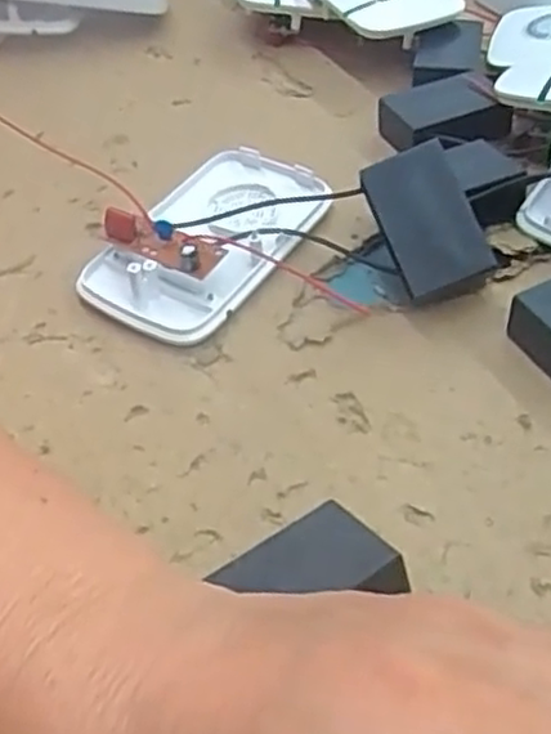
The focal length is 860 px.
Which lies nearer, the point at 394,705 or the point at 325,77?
the point at 394,705

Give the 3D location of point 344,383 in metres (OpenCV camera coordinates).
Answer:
(0.022, 0.005, 0.271)

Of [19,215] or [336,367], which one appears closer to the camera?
[336,367]

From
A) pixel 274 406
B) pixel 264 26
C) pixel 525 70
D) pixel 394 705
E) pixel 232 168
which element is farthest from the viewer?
pixel 264 26

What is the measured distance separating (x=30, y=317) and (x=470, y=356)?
0.151m

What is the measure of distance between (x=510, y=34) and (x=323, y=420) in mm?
228

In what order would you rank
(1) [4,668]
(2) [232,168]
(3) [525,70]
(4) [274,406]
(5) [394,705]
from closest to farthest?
(5) [394,705] < (1) [4,668] < (4) [274,406] < (2) [232,168] < (3) [525,70]

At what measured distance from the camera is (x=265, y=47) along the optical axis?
0.420 meters

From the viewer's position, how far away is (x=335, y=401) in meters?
0.267

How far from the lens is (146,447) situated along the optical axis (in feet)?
0.855

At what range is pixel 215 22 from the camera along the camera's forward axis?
44.9 centimetres

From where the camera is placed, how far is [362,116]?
14.65 inches

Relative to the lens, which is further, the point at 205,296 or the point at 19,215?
the point at 19,215

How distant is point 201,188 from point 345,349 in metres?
0.103

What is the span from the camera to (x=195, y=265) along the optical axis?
28.5 centimetres

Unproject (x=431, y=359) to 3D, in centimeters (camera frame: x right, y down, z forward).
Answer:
(5.0, -0.3, 27.4)

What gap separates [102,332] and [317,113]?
15.5 centimetres

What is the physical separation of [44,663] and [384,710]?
0.062 metres

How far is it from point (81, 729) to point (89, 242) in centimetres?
21.7

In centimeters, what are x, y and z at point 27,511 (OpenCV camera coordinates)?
(-4.9, 2.8, 17.4)

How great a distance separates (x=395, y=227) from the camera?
0.913ft

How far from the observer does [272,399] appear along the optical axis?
0.886ft

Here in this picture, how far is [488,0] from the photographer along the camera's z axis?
1.393 ft
